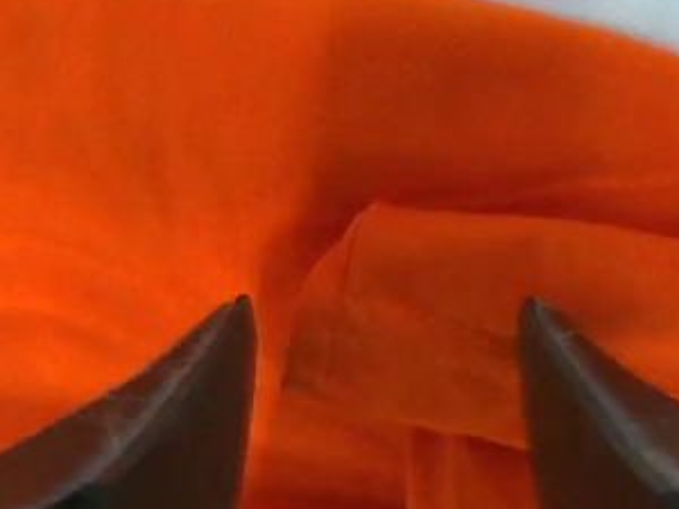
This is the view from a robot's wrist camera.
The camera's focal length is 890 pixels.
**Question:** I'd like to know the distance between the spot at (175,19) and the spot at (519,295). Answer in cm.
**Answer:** 7.3 centimetres

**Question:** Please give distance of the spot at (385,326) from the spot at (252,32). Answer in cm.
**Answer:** 5.4 centimetres

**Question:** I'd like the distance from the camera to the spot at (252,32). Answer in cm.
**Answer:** 14.7 centimetres

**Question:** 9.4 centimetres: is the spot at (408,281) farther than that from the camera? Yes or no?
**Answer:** yes

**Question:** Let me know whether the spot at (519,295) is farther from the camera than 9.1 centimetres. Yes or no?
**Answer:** yes

